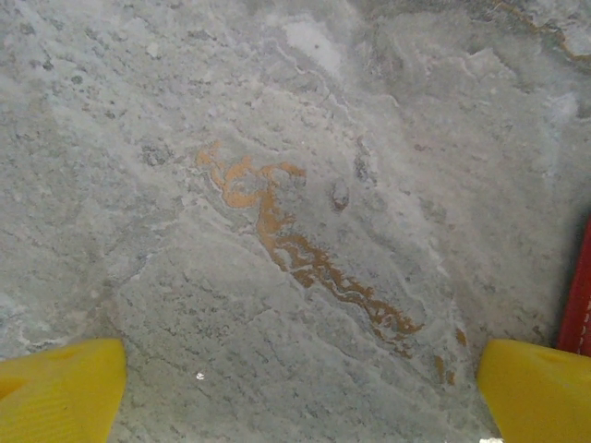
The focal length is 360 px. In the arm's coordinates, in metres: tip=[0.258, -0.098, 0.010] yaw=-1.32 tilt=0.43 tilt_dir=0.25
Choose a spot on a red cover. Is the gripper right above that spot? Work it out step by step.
Red cover: at (575, 329)
Going straight down, the gripper lands at: (305, 357)
Offset right in the image ≈ 0.067 m
Offset up in the image ≈ 0.008 m
Image right, in the arm's axes = (cos(yaw), sin(yaw)) = (cos(-1.32), sin(-1.32)) = (0.248, -0.969)
Image up, in the arm's axes = (-sin(yaw), cos(yaw)) = (0.969, 0.248)
Move = offset right × image right + offset up × image up = 0.067 × (0.248, -0.969) + 0.008 × (0.969, 0.248) = (0.024, -0.063) m
Target = tip + move = (0.258, -0.098) + (0.024, -0.063) = (0.282, -0.161) m
Distance to move = √(0.024² + (-0.063)²) = 0.067 m
Lined up (within 0.02 m)? 0.067 ≥ 0.02, so no
